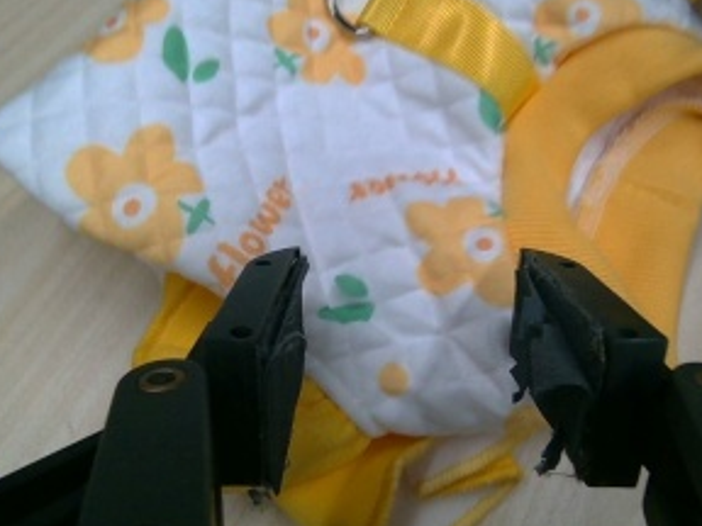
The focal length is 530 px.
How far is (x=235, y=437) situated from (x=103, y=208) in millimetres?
78

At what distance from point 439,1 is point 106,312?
0.12 meters

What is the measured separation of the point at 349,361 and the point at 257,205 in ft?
0.12

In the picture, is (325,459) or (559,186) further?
(559,186)

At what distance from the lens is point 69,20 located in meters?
0.19

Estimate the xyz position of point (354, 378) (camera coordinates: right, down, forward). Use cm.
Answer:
(0.1, 2.1, 9.7)

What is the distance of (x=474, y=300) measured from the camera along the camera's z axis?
0.312 ft

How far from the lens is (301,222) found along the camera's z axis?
0.352 feet

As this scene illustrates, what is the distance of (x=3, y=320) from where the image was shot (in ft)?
0.47

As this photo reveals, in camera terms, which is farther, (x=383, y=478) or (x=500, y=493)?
(x=500, y=493)

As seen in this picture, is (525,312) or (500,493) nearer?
(525,312)

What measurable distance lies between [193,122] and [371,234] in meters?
0.05

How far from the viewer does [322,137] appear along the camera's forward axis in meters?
0.12

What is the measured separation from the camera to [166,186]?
12.4 cm

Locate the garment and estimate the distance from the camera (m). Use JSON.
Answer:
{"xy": [337, 166], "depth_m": 0.114}

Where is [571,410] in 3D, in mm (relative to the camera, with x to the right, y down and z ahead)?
(31, 20, 72)

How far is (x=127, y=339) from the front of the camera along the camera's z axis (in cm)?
14.1

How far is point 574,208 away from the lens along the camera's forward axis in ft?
0.41
